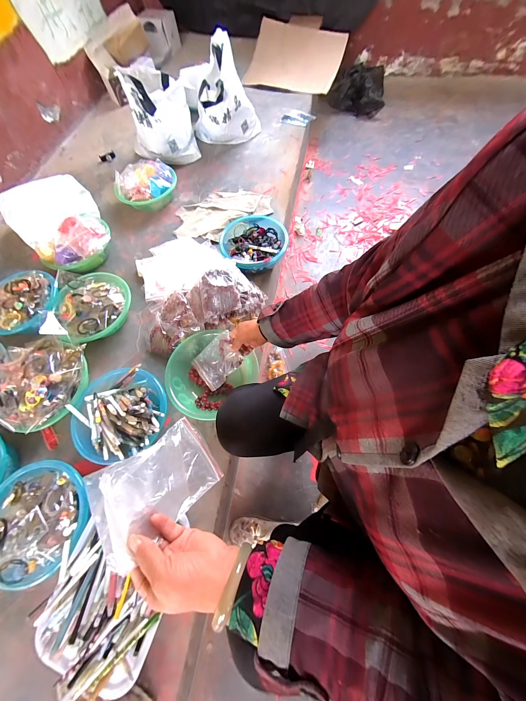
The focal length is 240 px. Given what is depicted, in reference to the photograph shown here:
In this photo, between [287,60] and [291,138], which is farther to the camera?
[287,60]

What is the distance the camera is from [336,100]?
1.472m

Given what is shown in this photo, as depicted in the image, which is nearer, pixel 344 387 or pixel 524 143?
pixel 524 143

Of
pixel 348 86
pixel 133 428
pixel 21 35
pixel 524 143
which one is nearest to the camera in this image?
pixel 524 143

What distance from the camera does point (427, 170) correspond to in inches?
50.80

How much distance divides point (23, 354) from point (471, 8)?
274.7 centimetres

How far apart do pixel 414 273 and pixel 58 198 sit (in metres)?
1.356

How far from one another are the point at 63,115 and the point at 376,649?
6.959 feet

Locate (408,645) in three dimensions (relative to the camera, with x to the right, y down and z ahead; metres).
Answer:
(0.125, 0.253, 0.204)

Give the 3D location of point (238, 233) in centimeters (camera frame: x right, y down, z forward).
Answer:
(-8.9, -42.1, 85.3)

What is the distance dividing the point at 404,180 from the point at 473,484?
164.6 cm

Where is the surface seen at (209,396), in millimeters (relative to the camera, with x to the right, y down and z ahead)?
(-146, 127, 650)

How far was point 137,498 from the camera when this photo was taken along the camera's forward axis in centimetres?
30.0

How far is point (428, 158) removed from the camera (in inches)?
51.45

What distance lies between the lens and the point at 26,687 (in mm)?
457

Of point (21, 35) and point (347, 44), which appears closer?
point (21, 35)

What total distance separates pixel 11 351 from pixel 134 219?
632 millimetres

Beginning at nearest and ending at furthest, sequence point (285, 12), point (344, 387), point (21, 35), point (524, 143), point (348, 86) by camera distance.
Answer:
point (524, 143) → point (344, 387) → point (21, 35) → point (348, 86) → point (285, 12)

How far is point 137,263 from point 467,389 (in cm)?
93.6

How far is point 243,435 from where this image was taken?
0.415 meters

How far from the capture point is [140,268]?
31.96 inches

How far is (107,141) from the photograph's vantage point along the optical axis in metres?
1.218

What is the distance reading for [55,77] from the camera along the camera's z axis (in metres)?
1.184
